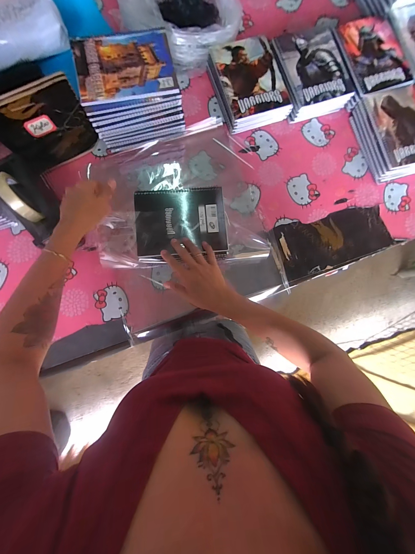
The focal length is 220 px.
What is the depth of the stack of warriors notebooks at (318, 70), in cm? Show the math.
Endpoints: (304, 31), (323, 115)
Physical size ≈ 22.7 cm
Size in the image = √((323 - 304)² + (115 - 31)²) = 86 px
Depth = focal length · physical size / size in the image = 220 · 22.7 / 86 = 58.1 cm
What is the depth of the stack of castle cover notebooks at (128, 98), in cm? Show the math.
Endpoints: (115, 35), (142, 145)
Physical size ≈ 26.3 cm
Size in the image = √((142 - 115)² + (145 - 35)²) = 113 px
Depth = focal length · physical size / size in the image = 220 · 26.3 / 113 = 51.2 cm
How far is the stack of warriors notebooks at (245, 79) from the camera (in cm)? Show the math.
Endpoints: (234, 41), (263, 126)
Physical size ≈ 22.9 cm
Size in the image = √((263 - 234)² + (126 - 41)²) = 90 px
Depth = focal length · physical size / size in the image = 220 · 22.9 / 90 = 56.0 cm
